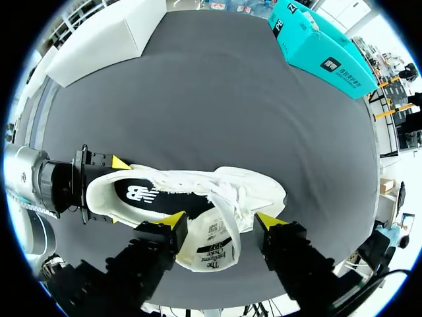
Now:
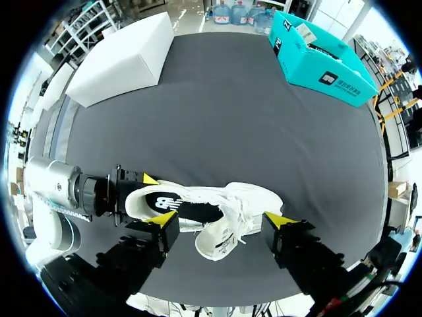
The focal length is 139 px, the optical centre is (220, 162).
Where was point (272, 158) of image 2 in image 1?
[270, 140]
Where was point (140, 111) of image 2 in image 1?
[119, 85]
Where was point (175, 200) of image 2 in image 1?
[149, 189]
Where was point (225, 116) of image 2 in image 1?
[217, 89]
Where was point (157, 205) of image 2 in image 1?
[128, 196]
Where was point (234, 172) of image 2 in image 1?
[224, 156]
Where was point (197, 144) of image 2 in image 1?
[181, 120]
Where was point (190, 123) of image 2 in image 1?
[175, 95]
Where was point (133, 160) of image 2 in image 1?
[107, 141]
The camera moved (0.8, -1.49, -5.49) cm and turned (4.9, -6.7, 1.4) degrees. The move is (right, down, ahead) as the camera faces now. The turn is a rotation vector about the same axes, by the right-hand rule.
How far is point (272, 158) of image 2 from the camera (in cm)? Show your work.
In image 1: (270, 140)
Lens distortion: small
Corrected for the turn = (270, 140) rotated by (-4.9, 6.7, -1.4) degrees = (288, 150)
Disparity in x = 288 - 272 = 16 px
Pixels from centre = 288 - 220 = 68 px
Depth = (focal length × move right - pixels from centre × move ahead) / disparity = (139 × 0.8 - 68 × (-5.49)) / 16 = (111.2 - (-373.32)) / 16 = 484.52 / 16 = 30.3 cm
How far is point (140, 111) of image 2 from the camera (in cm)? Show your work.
In image 1: (119, 85)
Lens distortion: too large to triangulate
Depth by eye ≈ 32.1 cm
